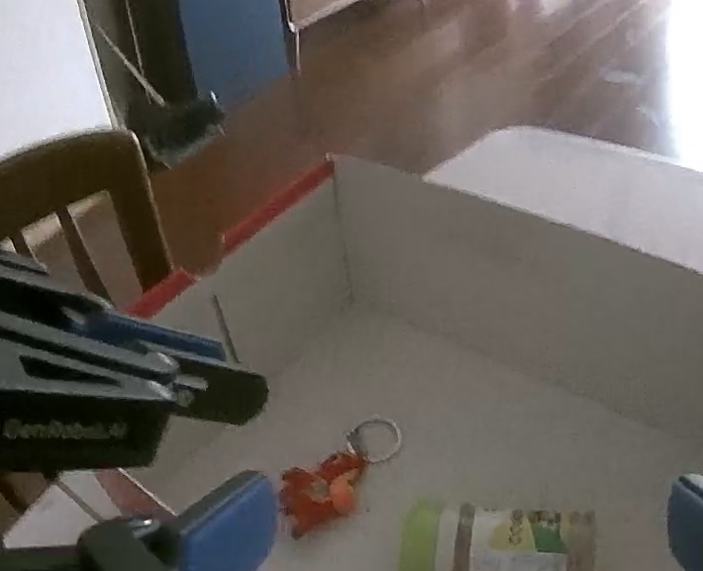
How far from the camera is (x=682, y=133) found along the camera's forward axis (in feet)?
6.783

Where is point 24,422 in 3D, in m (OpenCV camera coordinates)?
(-0.067, 0.026, 0.137)

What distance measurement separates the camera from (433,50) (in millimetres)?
2676

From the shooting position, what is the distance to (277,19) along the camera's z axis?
2.445m

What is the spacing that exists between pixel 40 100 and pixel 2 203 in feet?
4.354

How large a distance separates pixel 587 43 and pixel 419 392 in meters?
2.556

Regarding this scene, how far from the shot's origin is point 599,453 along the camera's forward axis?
1.212 ft

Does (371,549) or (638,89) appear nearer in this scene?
(371,549)

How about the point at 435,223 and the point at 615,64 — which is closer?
the point at 435,223

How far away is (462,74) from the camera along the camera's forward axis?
249.1cm

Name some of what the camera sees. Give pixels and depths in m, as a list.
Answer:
- whole orange keychain (324, 489): 0.366 m
- jar (502, 558): 0.288 m

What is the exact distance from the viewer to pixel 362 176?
0.418m

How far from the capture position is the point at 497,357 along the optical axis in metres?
0.430

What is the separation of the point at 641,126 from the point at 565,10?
103.1 cm

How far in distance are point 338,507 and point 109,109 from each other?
1930mm

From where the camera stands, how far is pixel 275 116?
2.422 m

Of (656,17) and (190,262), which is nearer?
(190,262)

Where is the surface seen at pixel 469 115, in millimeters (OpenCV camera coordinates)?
(362, -538, 2269)
